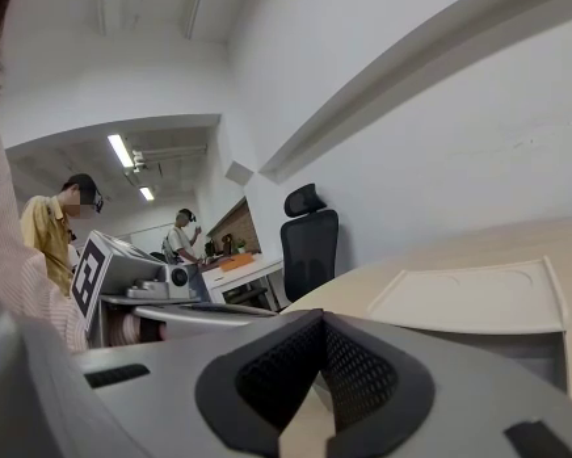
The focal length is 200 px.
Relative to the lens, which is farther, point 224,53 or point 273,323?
point 224,53

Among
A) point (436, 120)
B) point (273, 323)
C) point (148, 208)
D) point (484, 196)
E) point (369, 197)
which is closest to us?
point (273, 323)

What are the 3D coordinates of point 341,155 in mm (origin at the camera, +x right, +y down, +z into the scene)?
(301, -405, 1004)

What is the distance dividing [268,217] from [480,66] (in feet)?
5.39

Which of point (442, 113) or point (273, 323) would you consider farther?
point (442, 113)

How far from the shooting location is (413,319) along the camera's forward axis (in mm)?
207

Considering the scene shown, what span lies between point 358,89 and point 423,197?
562mm

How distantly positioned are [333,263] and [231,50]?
2226 mm

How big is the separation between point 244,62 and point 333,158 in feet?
4.14

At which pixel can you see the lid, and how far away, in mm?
(474, 297), 176 mm

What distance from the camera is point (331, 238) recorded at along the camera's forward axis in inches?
42.37

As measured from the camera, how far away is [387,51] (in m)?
0.47

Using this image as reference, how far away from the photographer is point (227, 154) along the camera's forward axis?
5.504ft

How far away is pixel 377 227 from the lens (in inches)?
37.14

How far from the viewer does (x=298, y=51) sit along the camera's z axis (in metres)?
0.83

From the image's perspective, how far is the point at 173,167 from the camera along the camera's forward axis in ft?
14.54

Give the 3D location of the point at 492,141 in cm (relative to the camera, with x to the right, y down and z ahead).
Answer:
(66.5, -27.5, 38.8)

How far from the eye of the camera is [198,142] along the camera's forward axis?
11.523 feet
